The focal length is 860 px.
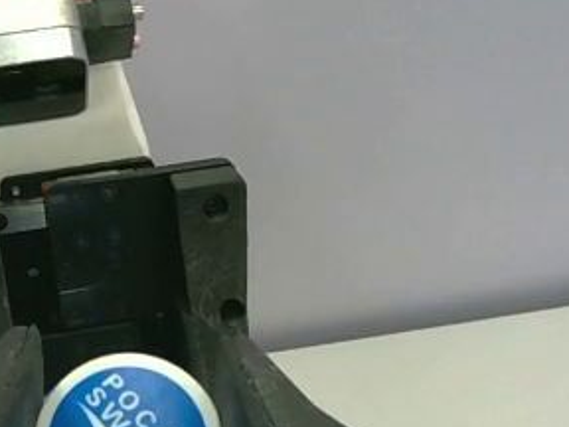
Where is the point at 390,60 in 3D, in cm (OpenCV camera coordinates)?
(7.9, -11.8, 69.2)

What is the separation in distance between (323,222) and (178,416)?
65.2 cm

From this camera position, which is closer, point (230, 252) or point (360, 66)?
point (230, 252)

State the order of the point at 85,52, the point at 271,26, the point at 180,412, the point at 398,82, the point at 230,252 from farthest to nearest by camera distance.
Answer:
1. the point at 398,82
2. the point at 271,26
3. the point at 230,252
4. the point at 85,52
5. the point at 180,412

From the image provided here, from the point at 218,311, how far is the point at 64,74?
0.277 feet

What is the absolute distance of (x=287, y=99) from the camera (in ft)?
2.282

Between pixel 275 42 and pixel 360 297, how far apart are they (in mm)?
288

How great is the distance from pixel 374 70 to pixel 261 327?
28.5 centimetres

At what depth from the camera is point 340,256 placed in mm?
808

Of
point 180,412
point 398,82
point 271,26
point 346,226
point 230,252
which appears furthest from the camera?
point 346,226

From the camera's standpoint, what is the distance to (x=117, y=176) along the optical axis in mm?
259

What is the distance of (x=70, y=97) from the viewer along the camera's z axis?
24.9cm

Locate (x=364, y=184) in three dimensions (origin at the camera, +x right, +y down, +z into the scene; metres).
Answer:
(0.066, -0.024, 0.763)

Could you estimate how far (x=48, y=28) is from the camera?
230 millimetres

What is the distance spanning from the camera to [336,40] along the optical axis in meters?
0.671

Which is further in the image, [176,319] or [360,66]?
[360,66]

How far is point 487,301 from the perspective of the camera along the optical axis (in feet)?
2.885

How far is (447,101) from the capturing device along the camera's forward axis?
2.381ft

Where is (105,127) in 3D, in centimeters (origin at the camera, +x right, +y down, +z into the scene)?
(-5.7, -2.7, 26.8)

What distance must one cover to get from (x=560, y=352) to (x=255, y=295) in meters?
0.288

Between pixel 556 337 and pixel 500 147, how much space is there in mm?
210

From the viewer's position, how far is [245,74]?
67.3 cm

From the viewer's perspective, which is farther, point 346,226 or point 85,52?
point 346,226
